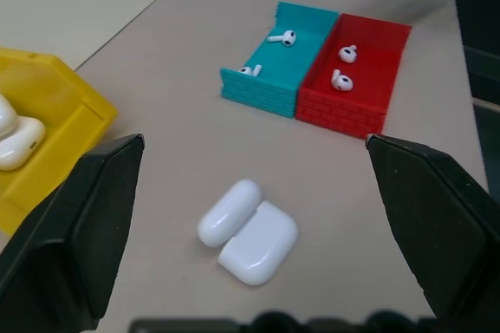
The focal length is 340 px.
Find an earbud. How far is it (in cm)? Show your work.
Pixel: (340, 81)
Endpoints: (332, 75), (351, 89)
Size in the image = √((351 − 332)² + (89 − 75)²) = 24 px
Real size ≈ 2.3 cm
Depth = focal length × real size ÷ size in the image = 340 × 2.3 ÷ 24 = 32.6 cm
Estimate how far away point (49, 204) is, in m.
0.064
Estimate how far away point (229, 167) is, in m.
0.264
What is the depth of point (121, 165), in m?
0.080
